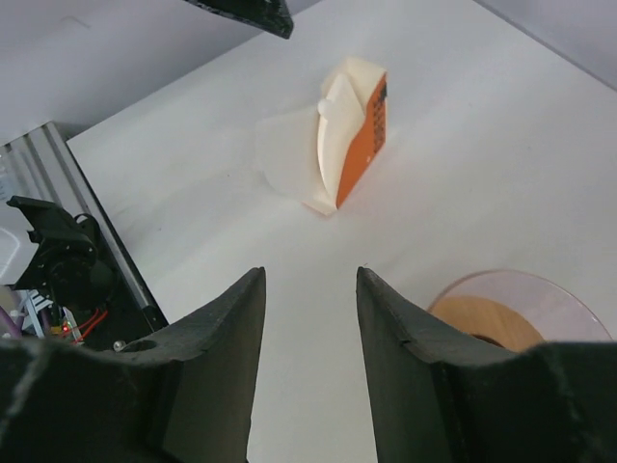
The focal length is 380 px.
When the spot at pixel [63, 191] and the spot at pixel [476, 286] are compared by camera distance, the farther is the spot at pixel [63, 191].
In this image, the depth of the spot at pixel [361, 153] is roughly 48.0 cm.
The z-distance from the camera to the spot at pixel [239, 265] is 47.8 cm.
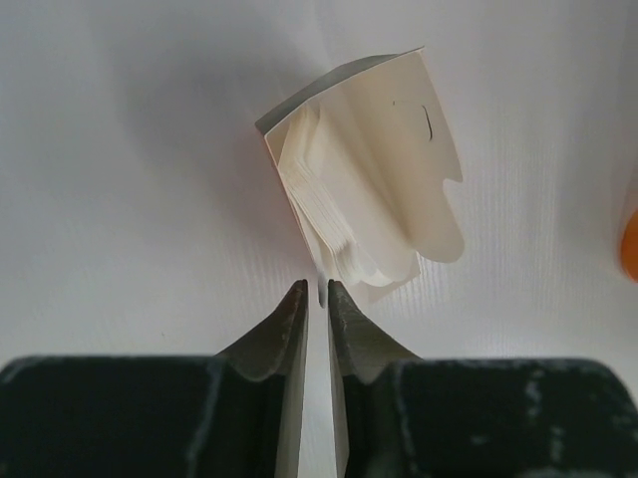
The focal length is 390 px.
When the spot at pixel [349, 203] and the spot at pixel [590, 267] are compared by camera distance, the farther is the spot at pixel [590, 267].
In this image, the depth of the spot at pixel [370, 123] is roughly 22.5 cm.
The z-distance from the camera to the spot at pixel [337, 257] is 15.0 cm.
